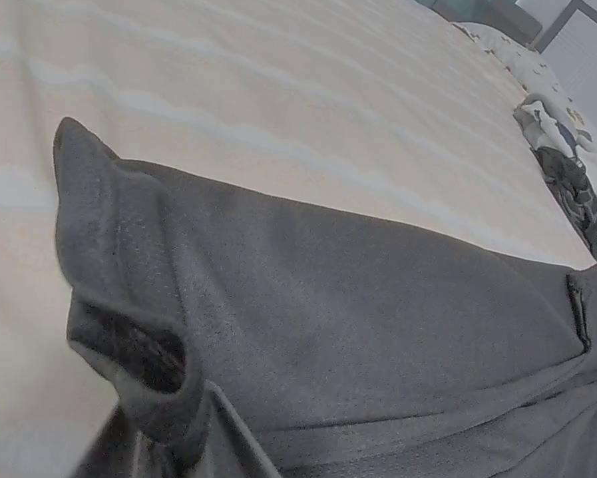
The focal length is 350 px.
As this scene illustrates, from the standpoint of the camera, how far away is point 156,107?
147 mm

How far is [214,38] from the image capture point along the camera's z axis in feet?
0.702

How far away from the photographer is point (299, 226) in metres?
0.151

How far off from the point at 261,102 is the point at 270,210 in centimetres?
8.5

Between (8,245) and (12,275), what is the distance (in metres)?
0.010

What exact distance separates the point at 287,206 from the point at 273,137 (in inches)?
2.01

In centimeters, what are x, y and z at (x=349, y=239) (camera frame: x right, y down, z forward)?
(2.3, 0.1, 16.4)

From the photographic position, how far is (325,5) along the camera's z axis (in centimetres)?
41.4

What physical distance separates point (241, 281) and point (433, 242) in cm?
12.4

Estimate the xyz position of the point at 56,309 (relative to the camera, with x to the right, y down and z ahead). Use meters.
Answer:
(-0.067, 0.022, 0.081)

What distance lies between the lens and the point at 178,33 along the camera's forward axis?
0.637 feet

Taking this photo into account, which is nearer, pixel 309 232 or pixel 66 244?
pixel 66 244

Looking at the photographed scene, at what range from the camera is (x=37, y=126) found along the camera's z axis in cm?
10.4

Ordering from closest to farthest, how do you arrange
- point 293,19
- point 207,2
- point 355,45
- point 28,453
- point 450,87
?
point 28,453
point 207,2
point 293,19
point 355,45
point 450,87

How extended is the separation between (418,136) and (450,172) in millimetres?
40

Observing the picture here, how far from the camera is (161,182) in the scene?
120mm

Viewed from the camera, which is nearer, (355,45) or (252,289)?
(252,289)

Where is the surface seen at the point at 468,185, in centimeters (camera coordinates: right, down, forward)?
(14.9, -4.3, 30.3)

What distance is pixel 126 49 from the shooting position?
15.8 cm

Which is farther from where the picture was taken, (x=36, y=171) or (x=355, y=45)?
(x=355, y=45)

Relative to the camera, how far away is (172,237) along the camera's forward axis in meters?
0.111

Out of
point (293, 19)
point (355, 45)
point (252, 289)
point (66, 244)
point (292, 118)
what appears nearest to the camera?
point (66, 244)

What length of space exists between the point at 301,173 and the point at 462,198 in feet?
0.542
